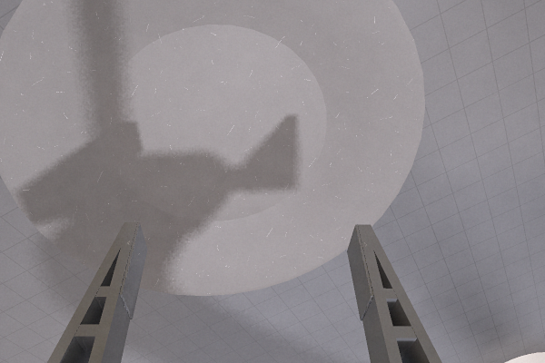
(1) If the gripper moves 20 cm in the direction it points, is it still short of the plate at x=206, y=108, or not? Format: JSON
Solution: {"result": false}
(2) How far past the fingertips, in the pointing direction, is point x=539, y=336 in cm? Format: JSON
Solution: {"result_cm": 7.2}
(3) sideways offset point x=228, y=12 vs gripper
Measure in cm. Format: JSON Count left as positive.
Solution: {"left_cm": 0.9}
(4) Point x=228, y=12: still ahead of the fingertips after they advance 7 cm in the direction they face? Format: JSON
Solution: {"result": true}
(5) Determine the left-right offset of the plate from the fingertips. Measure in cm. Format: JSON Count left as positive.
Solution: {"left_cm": 2.1}
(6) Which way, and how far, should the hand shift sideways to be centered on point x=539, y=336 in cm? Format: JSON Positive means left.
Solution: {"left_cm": -26.2}
